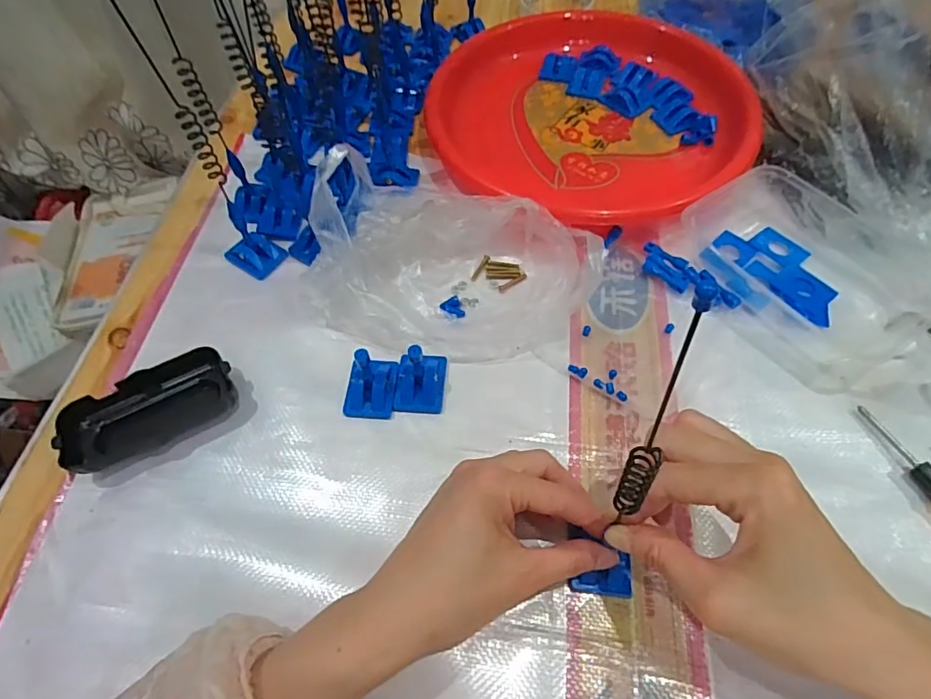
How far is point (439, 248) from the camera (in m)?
0.348
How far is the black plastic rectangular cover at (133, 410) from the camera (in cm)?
36.5
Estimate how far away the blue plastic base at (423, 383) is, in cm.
36.7
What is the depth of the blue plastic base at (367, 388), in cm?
36.5
